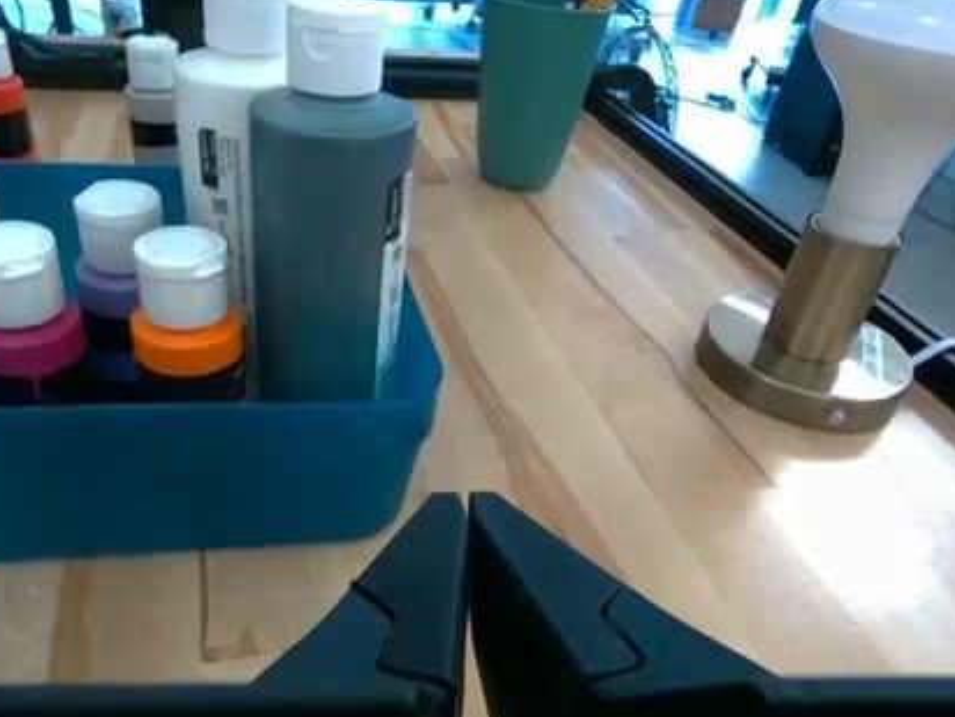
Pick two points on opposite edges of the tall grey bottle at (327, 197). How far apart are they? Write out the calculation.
True size ≈ 4.6 cm
Endpoints: (253, 197), (409, 197)
Size in the image = 409 − 253 = 156 px
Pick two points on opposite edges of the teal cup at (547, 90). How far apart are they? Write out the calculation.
True size ≈ 6.8 cm
Endpoints: (481, 87), (583, 92)
Size in the image = √((583 − 481)² + (92 − 87)²) = 102 px
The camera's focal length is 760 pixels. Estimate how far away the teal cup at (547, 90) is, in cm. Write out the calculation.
Depth = focal length × true size / size in the image = 760 × 6.8 / 102 = 50.7 cm
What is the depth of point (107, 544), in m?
0.248
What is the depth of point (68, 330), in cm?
22.6
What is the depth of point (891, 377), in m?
0.356
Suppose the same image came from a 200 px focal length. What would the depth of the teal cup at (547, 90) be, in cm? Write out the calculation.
Depth = focal length × true size / size in the image = 200 × 6.8 / 102 = 13.3 cm
